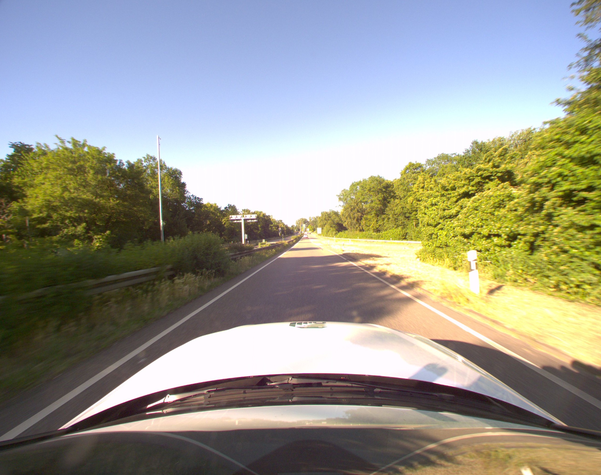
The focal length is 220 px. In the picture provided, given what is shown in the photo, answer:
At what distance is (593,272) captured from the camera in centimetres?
526

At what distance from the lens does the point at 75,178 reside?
15330 mm

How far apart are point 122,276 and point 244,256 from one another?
28.3 feet

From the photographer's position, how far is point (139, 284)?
215 inches

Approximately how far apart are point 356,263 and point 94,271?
36.5 ft

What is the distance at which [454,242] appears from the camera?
40.6 feet

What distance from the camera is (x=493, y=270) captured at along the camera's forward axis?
8885 mm

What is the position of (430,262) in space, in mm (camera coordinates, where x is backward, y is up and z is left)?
(-14149, -1660, -7935)

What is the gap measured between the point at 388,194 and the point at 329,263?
68518 millimetres

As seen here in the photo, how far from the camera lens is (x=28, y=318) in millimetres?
3169

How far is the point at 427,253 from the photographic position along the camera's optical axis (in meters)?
14.6

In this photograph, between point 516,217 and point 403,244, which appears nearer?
point 516,217

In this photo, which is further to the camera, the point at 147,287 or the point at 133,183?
the point at 133,183

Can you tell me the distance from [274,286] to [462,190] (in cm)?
1113

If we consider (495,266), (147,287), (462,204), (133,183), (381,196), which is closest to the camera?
(147,287)

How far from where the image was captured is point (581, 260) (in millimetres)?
5559

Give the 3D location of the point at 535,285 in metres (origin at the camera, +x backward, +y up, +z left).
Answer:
(-6.74, -1.46, -6.90)

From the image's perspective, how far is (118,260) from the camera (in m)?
4.74

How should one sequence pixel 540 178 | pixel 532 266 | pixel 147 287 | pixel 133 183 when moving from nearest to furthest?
1. pixel 147 287
2. pixel 540 178
3. pixel 532 266
4. pixel 133 183

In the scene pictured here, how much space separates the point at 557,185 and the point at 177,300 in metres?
10.2

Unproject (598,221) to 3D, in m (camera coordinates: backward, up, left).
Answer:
(-4.71, 0.30, -6.14)

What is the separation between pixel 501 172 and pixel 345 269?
8.84 m

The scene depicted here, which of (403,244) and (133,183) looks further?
(403,244)
